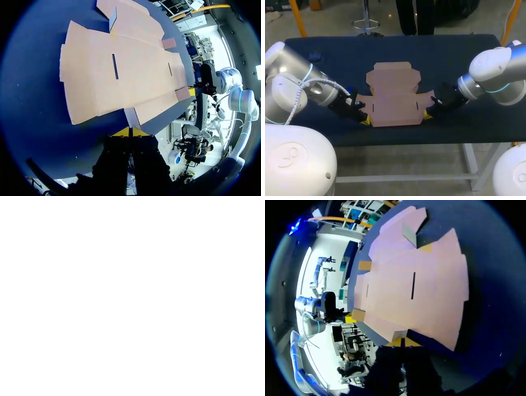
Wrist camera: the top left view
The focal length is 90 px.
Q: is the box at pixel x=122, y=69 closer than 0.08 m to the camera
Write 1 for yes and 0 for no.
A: 0
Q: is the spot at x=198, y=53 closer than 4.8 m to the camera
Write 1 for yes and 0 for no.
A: 1
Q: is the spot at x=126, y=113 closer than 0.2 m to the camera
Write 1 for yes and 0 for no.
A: 1
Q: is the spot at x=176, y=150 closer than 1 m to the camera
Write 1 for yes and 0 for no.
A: 0
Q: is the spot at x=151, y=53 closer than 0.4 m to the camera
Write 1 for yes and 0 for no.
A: 1
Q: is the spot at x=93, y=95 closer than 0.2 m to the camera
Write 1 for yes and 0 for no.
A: 1
